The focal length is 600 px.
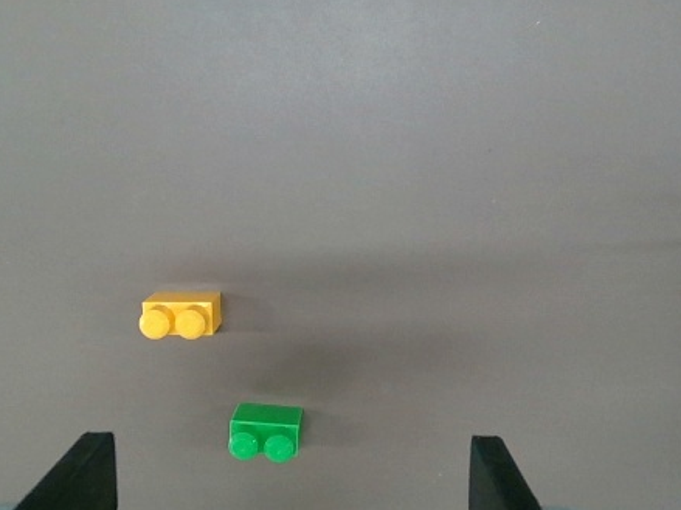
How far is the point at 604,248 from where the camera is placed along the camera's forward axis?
1.819ft

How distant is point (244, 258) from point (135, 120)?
159mm

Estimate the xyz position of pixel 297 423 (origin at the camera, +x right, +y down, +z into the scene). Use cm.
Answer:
(-4.0, 15.3, 55.5)

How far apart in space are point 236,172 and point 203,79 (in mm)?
88

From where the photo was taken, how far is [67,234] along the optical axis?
557 millimetres

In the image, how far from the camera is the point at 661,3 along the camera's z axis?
51.2cm

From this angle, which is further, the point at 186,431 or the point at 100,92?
the point at 186,431

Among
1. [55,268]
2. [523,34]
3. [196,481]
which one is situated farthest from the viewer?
[196,481]

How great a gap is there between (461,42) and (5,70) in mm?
409

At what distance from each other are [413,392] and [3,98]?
467 millimetres

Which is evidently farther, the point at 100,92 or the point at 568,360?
the point at 568,360

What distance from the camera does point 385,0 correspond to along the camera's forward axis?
0.513 meters

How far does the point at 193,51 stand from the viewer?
0.523 meters

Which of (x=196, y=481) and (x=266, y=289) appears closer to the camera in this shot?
(x=266, y=289)

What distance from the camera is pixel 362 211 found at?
1.804 ft

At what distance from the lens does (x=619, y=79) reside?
52.5 cm

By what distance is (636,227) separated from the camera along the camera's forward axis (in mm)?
550

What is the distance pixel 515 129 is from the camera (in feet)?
1.752

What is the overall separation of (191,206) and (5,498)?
356mm

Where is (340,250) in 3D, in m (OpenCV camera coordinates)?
(0.000, -0.005, 0.557)

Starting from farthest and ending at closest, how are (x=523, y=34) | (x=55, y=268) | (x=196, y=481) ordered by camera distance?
(x=196, y=481)
(x=55, y=268)
(x=523, y=34)

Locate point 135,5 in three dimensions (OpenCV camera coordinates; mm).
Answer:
(-181, -221, 515)

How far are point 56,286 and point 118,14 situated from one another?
0.257 metres
